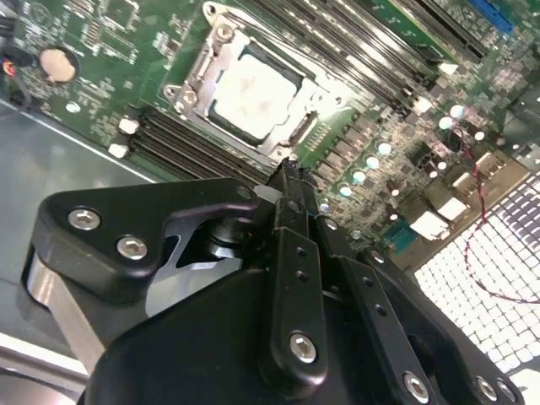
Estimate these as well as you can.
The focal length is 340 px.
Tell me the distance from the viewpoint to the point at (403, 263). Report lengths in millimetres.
I'd estimate 257 millimetres.

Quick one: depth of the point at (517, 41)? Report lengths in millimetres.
Estimated at 196 millimetres.

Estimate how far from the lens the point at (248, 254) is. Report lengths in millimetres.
Approximately 113 millimetres.

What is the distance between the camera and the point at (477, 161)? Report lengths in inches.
9 inches, roughly.

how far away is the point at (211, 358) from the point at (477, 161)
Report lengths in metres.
approx 0.23 metres

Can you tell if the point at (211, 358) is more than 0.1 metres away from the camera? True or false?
False

